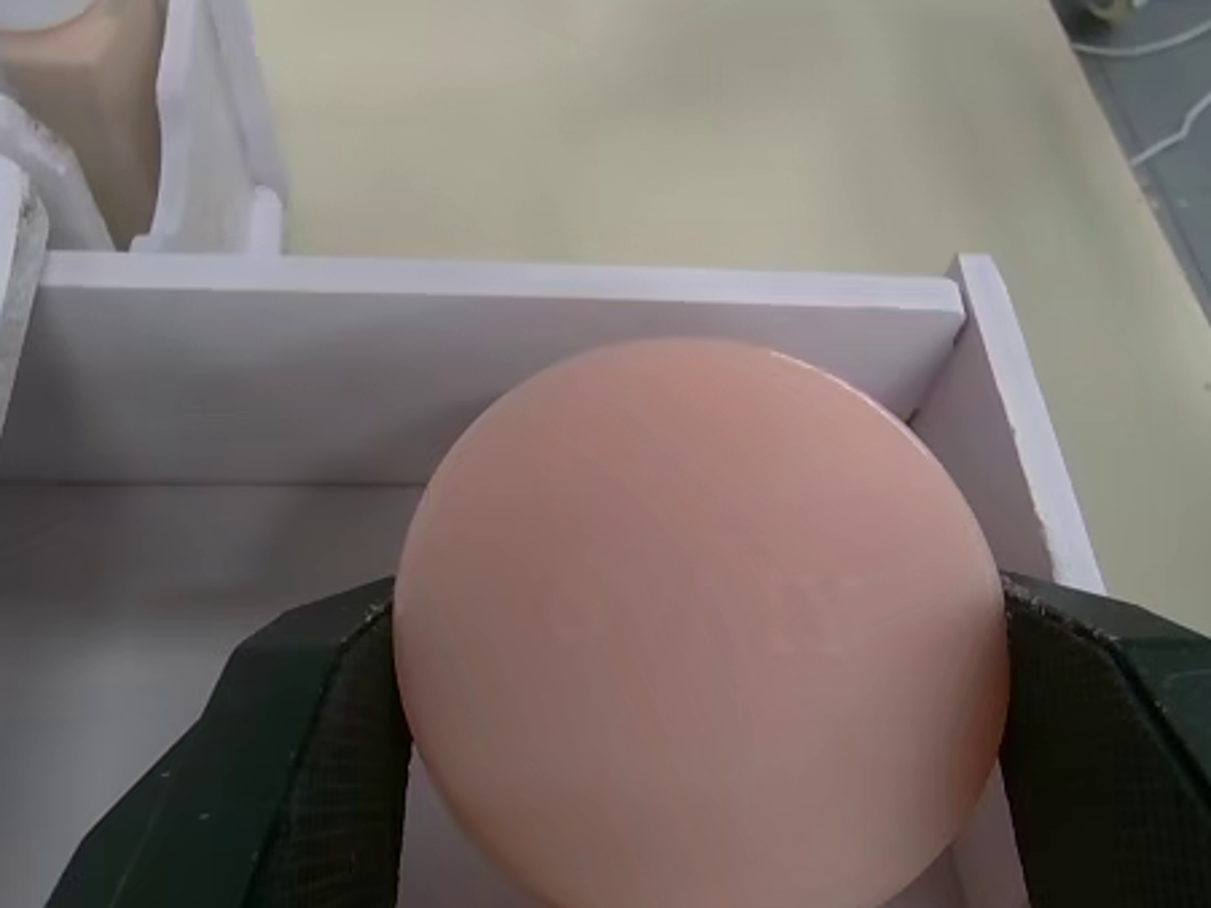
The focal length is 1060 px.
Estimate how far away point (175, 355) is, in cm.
11.3
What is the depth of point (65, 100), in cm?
18.3
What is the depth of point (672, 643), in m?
0.088
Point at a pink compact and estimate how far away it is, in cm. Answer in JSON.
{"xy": [702, 608], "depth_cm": 8.9}
